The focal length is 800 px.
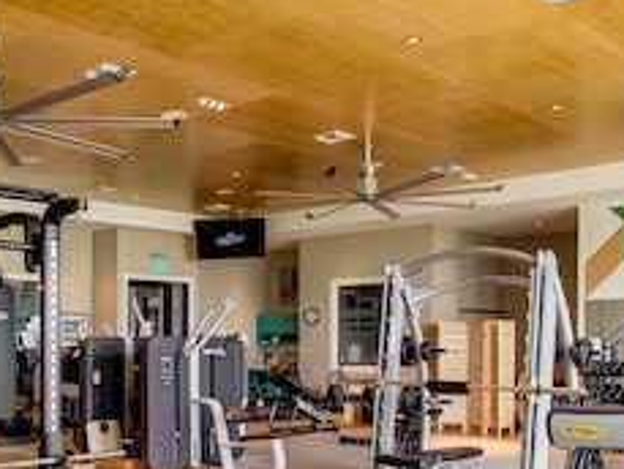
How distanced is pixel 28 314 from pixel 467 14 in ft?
27.4

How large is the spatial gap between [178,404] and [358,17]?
162 inches

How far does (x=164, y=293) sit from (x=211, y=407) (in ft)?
21.8

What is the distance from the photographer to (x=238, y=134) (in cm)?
854

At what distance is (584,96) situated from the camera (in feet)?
24.9

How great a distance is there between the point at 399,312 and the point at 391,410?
31.7 inches

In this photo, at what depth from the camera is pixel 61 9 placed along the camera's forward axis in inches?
201

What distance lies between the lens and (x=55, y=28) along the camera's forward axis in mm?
5435

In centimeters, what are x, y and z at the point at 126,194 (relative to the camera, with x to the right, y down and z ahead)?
(-280, -57, 1185)

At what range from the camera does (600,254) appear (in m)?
11.3

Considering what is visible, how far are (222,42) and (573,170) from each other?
6441mm

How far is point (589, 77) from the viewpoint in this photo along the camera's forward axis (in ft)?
23.2

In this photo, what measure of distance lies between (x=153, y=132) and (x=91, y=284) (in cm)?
563

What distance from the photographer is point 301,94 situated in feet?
23.5

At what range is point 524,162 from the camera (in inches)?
411

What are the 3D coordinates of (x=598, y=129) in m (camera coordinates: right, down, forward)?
(2.79, -0.99, 8.88)

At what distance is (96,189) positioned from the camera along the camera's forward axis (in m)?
11.3

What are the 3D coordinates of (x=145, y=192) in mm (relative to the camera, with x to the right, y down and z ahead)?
(-2471, -596, 11666)
